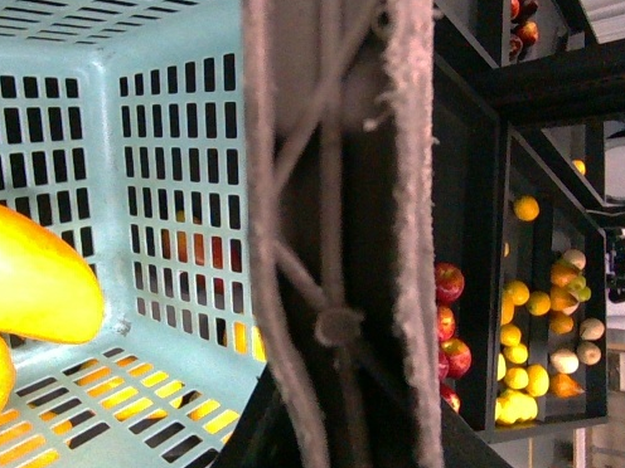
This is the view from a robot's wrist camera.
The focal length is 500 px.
i need the depth for the basket at pixel column 108, row 195
Close to 12.9 inches.
The spot at column 122, row 67 is how far from the camera?
About 11.9 inches from the camera.
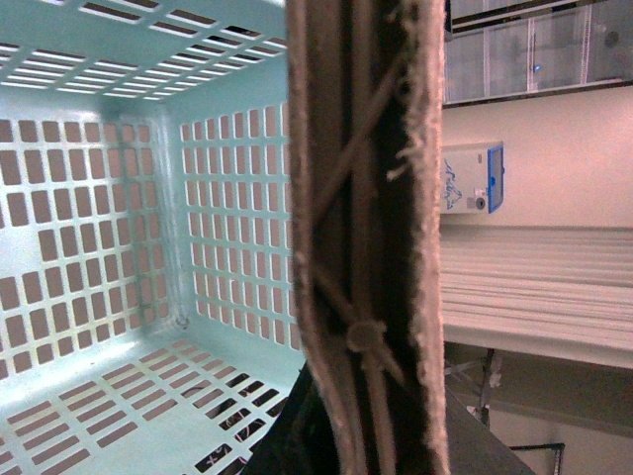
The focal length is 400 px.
i need the depth for the basket floor at pixel column 88, row 415
Close to 10.8 inches.
The spot at column 147, row 165 is how far from the camera?
About 12.7 inches from the camera.
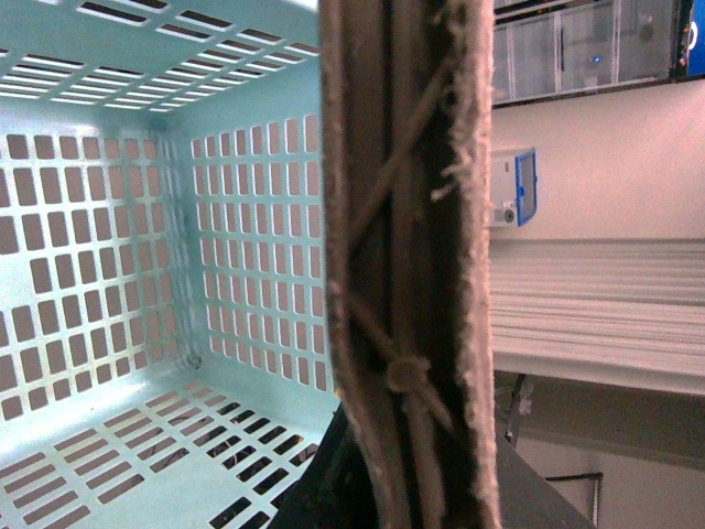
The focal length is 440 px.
i need the depth for the blue basket at pixel column 133, row 219
Close to 12.5 inches.
The spot at column 339, row 481 is how far from the camera?
About 2.8 inches from the camera.
